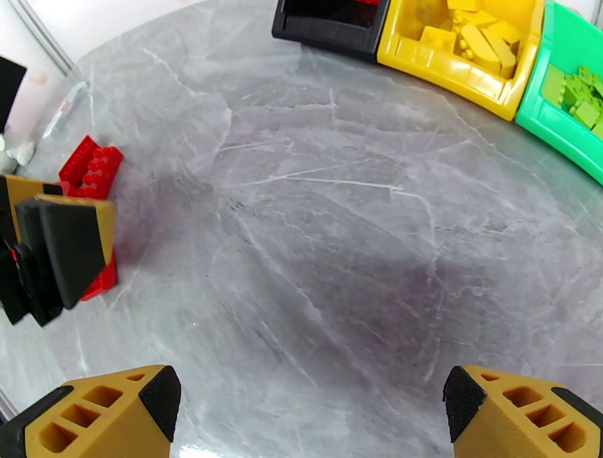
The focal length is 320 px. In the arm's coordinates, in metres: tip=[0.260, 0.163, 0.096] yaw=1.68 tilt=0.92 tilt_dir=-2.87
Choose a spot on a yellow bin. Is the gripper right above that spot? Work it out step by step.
Yellow bin: pixel (445, 68)
Going straight down, the gripper lands at: (346, 377)
Offset right in the image: about 0.092 m
Offset up in the image: about 0.200 m
Image right, in the arm's axes = (cos(yaw), sin(yaw)) = (cos(1.68), sin(1.68)) = (-0.109, 0.994)
Image up, in the arm's axes = (-sin(yaw), cos(yaw)) = (-0.994, -0.109)
Move = offset right * image right + offset up * image up = 0.092 * (-0.109, 0.994) + 0.200 * (-0.994, -0.109) = (-0.209, 0.070) m
New position = tip + move = (0.260, 0.163) + (-0.209, 0.070) = (0.051, 0.233) m
Length of the move = sqrt((-0.209)^2 + 0.070^2) = 0.220 m
Lined up (within 0.02 m)? 0.220 >= 0.02, so no
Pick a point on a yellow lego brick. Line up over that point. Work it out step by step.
Yellow lego brick: pixel (442, 40)
Going straight down, the gripper lands at: (346, 377)
Offset right in the image: about 0.110 m
Offset up in the image: about 0.261 m
Image right, in the arm's axes = (cos(yaw), sin(yaw)) = (cos(1.68), sin(1.68)) = (-0.109, 0.994)
Image up, in the arm's axes = (-sin(yaw), cos(yaw)) = (-0.994, -0.109)
Move = offset right * image right + offset up * image up = 0.110 * (-0.109, 0.994) + 0.261 * (-0.994, -0.109) = (-0.271, 0.081) m
New position = tip + move = (0.260, 0.163) + (-0.271, 0.081) = (-0.011, 0.244) m
Length of the move = sqrt((-0.271)^2 + 0.081^2) = 0.283 m
Lined up already (within 0.02 m)? 0.283 >= 0.02, so no
